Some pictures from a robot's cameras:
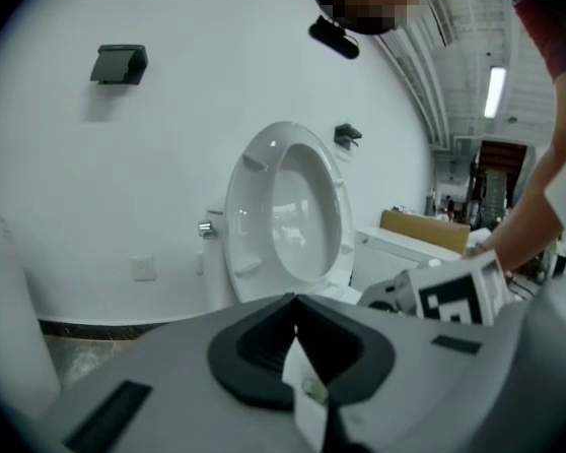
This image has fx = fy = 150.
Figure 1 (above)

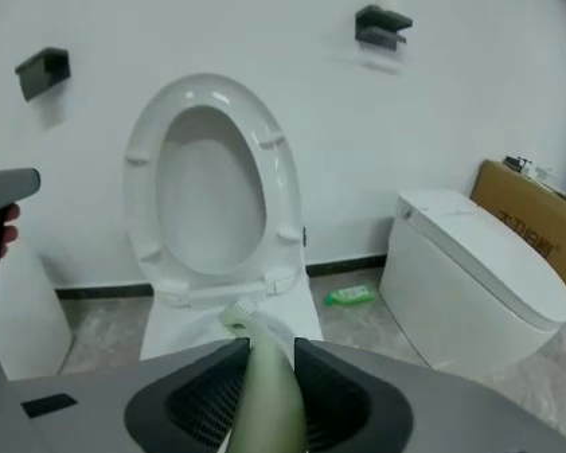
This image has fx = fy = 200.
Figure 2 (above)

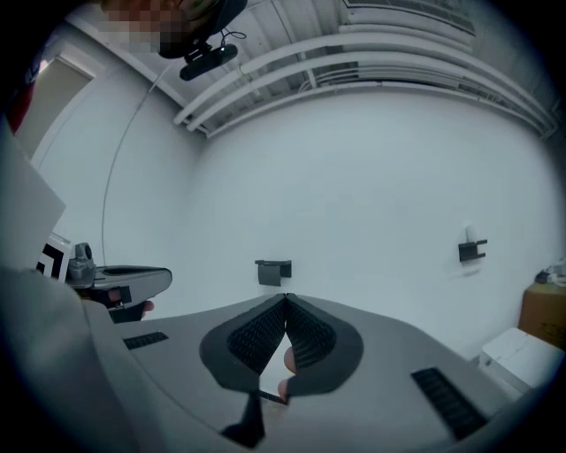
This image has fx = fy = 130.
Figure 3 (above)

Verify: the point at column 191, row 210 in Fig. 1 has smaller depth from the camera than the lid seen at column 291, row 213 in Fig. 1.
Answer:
Nope.
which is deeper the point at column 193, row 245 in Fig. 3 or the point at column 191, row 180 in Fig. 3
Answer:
point at column 191, row 180 in Fig. 3
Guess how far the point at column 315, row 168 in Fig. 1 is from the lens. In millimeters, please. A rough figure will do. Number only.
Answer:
373
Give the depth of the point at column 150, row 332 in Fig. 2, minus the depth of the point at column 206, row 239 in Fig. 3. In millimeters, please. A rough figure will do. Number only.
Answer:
-673
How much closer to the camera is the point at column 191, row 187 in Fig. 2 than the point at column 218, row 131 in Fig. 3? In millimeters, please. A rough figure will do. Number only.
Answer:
890
